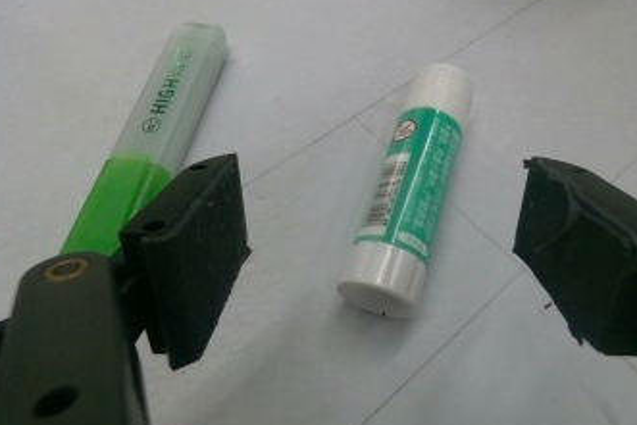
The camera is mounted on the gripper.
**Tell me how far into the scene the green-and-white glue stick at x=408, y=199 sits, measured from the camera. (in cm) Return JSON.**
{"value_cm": 13.1}

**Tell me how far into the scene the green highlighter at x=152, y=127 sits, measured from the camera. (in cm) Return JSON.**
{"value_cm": 15.7}

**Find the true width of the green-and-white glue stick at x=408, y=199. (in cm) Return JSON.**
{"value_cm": 2.3}

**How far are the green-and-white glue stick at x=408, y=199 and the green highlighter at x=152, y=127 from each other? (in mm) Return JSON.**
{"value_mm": 101}

